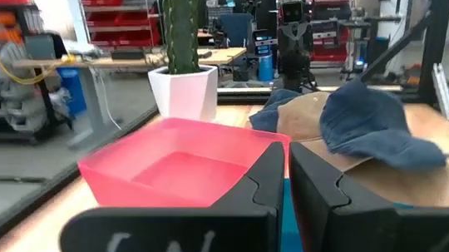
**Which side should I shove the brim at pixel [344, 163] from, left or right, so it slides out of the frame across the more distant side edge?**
right

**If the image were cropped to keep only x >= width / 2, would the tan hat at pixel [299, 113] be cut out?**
no

